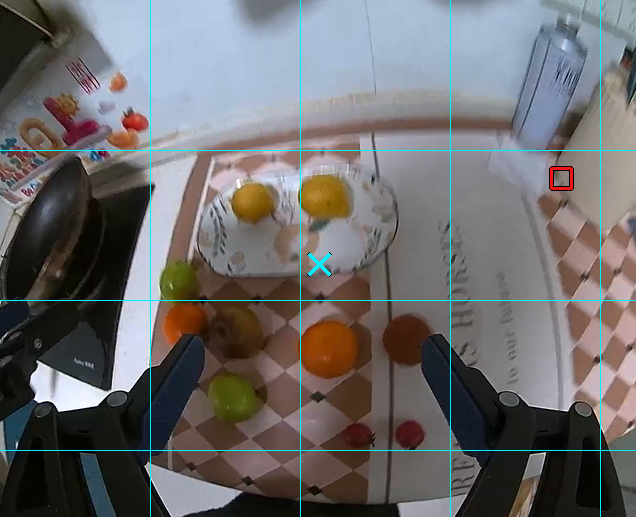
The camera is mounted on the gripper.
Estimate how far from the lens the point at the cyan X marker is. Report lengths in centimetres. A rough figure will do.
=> approximately 37 cm
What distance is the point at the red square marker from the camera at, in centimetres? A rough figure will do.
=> approximately 35 cm
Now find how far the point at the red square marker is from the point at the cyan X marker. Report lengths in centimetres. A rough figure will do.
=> approximately 42 cm
